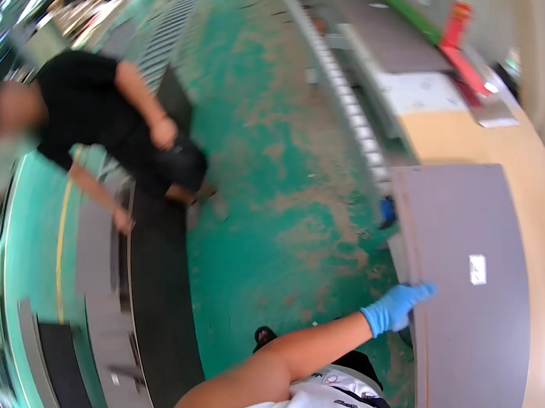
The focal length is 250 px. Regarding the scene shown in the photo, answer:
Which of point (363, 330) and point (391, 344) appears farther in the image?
point (391, 344)

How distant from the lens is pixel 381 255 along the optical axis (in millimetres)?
1347

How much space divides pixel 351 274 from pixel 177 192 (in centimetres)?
109.8

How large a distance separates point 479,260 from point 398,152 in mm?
1280

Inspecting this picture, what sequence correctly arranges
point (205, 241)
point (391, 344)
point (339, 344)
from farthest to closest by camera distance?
1. point (205, 241)
2. point (391, 344)
3. point (339, 344)

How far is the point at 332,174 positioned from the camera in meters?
1.68

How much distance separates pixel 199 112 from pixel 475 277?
2.13m

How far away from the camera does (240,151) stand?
1.77m

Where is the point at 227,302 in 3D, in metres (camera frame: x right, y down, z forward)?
(-0.284, 0.589, 1.395)

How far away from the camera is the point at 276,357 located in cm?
32.7

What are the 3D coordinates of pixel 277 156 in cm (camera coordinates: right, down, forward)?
(3.4, -33.0, 171.7)

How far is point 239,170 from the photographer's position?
172.1 centimetres

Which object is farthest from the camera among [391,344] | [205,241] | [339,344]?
[205,241]

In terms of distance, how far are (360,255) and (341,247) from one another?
12.3cm

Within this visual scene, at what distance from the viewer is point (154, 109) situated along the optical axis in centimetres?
74.6

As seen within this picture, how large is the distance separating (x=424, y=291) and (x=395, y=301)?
6.5cm

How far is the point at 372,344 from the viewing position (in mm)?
1080

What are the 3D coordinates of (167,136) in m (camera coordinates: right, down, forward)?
(-0.391, -0.242, 0.825)

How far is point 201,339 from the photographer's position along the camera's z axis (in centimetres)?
134.6

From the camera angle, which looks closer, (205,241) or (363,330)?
(363,330)

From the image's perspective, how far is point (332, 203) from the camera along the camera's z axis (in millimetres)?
1499

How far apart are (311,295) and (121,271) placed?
1096mm
